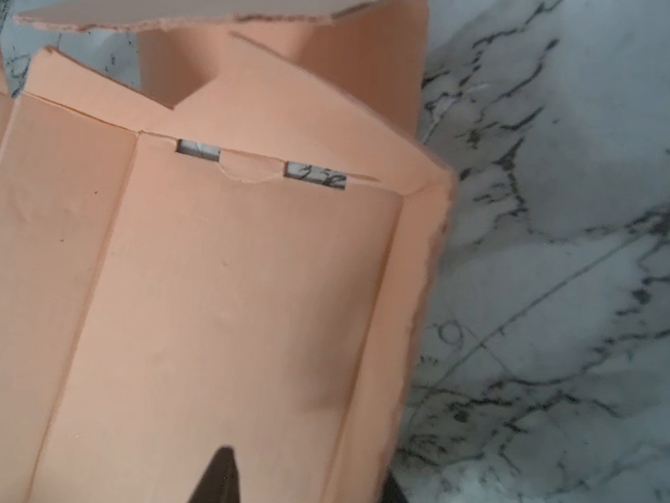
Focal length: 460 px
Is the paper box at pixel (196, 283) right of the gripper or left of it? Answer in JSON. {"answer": "left"}
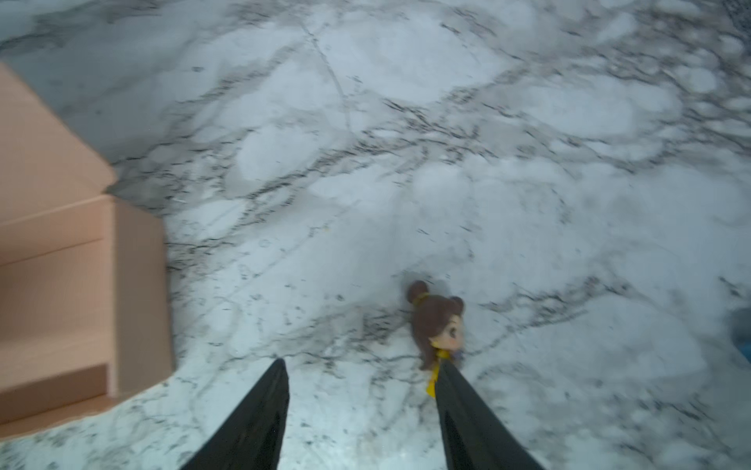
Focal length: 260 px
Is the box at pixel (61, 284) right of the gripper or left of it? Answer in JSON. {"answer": "left"}
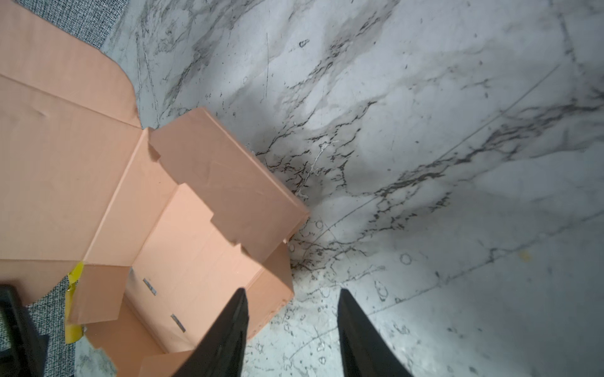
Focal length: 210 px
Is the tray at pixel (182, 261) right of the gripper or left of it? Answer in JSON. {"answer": "left"}
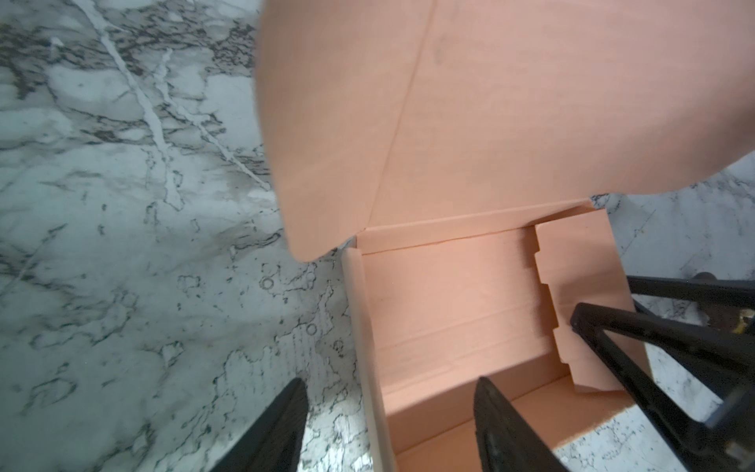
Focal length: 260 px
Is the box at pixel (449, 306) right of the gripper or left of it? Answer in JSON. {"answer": "right"}
